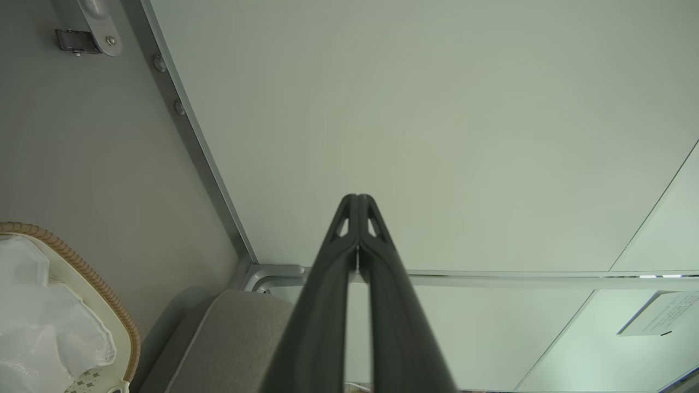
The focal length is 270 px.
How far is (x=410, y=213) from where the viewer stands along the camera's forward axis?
0.729m

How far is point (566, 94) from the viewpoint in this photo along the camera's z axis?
1.656ft

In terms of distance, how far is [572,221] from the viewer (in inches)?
27.01

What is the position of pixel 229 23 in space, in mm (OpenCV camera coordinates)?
(-230, -310, 490)

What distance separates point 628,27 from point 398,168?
0.481 meters

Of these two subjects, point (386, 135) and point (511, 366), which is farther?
point (511, 366)

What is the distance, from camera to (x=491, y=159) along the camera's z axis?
0.606 metres

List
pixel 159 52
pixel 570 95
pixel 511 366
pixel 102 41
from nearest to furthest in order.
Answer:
1. pixel 102 41
2. pixel 570 95
3. pixel 159 52
4. pixel 511 366

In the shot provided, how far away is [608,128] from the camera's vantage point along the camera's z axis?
1.749 ft

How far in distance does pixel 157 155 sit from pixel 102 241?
0.714 ft

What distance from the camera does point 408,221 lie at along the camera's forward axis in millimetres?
746

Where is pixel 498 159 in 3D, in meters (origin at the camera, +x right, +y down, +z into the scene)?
(0.334, -0.064, 0.603)

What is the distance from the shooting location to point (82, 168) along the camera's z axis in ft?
1.435

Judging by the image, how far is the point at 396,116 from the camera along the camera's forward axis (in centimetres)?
57.1

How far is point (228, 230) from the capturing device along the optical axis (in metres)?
0.886

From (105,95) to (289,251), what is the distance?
0.601 meters

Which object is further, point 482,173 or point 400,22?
point 482,173

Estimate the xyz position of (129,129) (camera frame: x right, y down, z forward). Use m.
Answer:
(-0.455, -0.121, 0.530)

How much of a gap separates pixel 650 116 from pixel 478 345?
100.0cm

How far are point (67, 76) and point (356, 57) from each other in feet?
1.621

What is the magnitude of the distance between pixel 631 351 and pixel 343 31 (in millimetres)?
1610

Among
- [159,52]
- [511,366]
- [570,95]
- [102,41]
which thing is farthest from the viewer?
[511,366]
